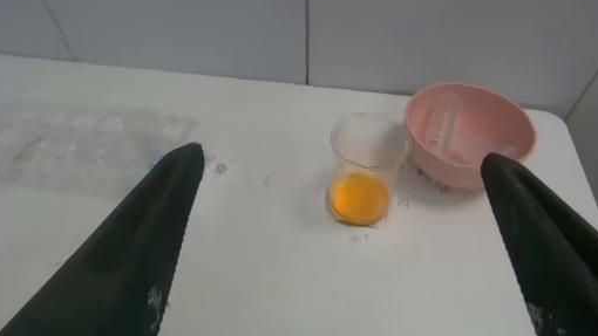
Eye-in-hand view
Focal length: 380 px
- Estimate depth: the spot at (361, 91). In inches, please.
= 23.4
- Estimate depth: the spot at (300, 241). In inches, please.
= 16.6
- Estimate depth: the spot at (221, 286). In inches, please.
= 15.3
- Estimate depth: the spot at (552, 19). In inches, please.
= 18.3
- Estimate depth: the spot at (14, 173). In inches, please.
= 19.6
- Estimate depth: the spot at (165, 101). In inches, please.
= 23.2
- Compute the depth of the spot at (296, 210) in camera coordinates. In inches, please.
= 17.7
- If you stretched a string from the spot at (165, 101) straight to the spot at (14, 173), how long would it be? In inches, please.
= 8.6
